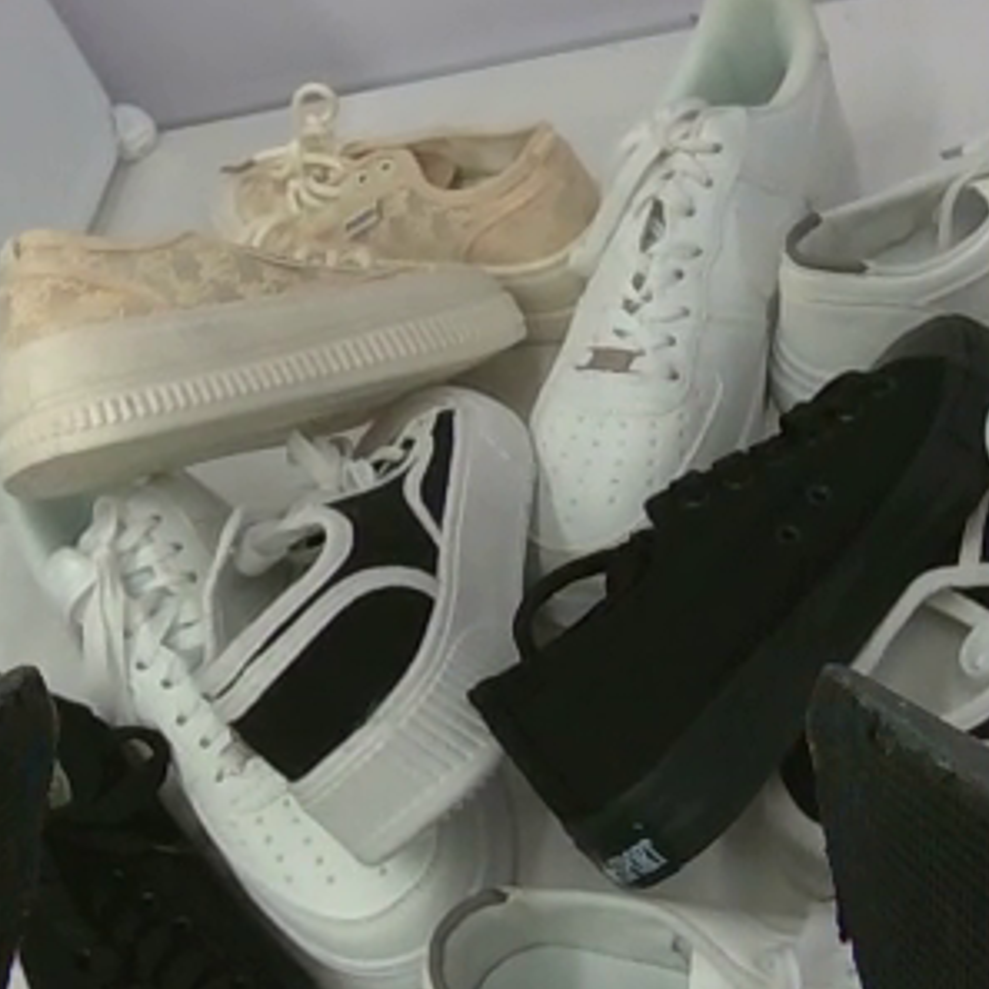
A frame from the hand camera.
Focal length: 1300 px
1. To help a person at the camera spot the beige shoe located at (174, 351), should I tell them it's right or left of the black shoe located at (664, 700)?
left
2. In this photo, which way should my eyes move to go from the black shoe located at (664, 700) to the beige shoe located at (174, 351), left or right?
left
